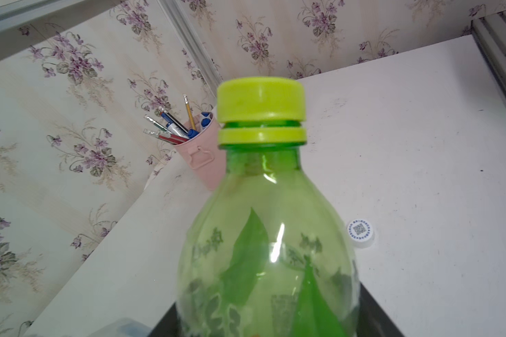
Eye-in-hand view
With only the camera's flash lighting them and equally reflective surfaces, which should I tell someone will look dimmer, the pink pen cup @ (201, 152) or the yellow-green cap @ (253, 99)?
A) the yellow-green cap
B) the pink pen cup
B
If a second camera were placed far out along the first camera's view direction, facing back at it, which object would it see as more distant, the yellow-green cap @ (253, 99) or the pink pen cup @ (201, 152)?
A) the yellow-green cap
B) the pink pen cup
A
